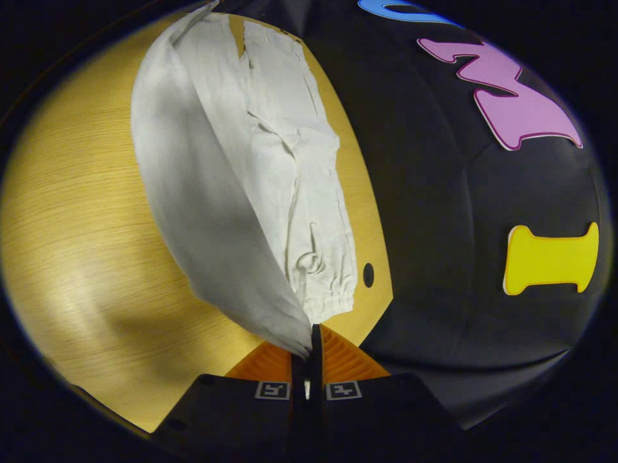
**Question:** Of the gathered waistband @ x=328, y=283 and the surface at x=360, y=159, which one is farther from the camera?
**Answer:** Farther: the surface at x=360, y=159

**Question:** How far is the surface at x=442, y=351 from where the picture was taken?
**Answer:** I'd estimate 39.1 cm.

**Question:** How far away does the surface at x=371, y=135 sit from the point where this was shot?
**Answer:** The camera is 46.0 cm from the surface at x=371, y=135.

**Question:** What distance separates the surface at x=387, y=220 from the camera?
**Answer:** Roughly 51.0 cm.

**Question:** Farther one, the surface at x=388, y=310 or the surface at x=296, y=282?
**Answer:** I'd go with the surface at x=388, y=310.

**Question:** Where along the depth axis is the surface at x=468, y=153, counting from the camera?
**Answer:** It's roughly 29.1 cm from the lens.

